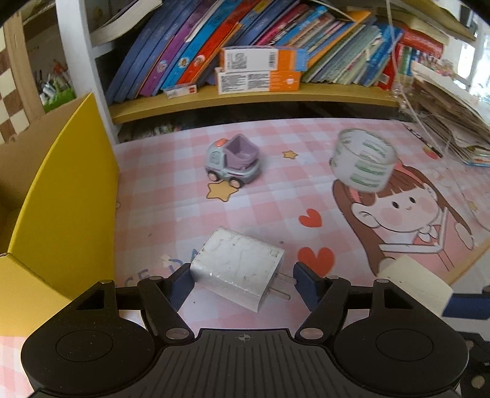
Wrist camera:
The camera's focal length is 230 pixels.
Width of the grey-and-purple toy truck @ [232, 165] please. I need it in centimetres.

Around 5.9 cm.

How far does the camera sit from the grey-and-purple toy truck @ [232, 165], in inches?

Around 9.4 in.

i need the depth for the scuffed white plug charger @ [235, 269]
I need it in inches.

Around 5.2 in.

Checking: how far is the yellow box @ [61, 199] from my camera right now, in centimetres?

Around 11.7 cm.

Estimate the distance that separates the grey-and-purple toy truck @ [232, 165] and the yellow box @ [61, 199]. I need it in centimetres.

Around 17.0 cm.

